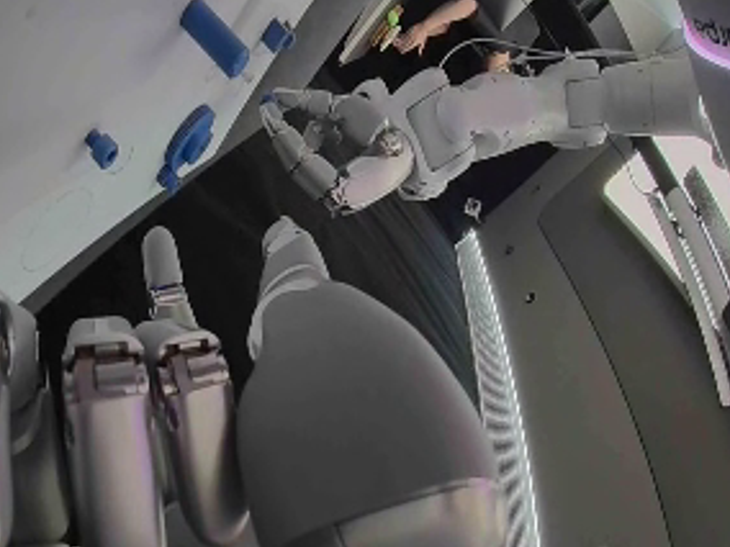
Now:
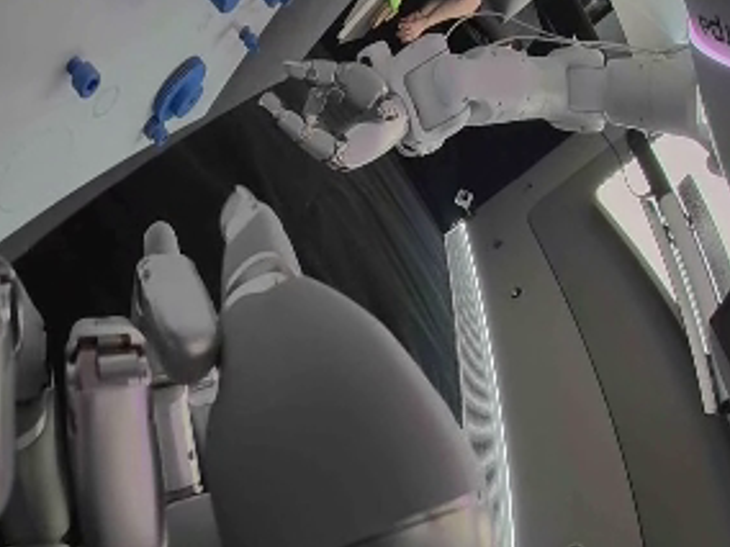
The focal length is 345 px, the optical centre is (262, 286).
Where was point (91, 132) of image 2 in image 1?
[108, 189]
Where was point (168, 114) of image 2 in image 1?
[179, 162]
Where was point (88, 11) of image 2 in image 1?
[104, 87]
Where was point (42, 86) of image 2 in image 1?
[63, 159]
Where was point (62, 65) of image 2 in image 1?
[82, 139]
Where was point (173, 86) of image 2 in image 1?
[184, 135]
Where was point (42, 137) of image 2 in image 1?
[63, 200]
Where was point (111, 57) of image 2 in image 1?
[126, 123]
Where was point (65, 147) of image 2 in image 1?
[84, 206]
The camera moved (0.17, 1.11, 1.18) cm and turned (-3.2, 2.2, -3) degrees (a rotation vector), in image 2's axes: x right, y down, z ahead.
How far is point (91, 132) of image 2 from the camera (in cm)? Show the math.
In image 1: (108, 189)
Lens distortion: too large to triangulate
Depth ≈ 22.9 cm
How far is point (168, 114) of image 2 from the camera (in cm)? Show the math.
In image 1: (179, 162)
Lens distortion: too large to triangulate
Depth ≈ 30.8 cm
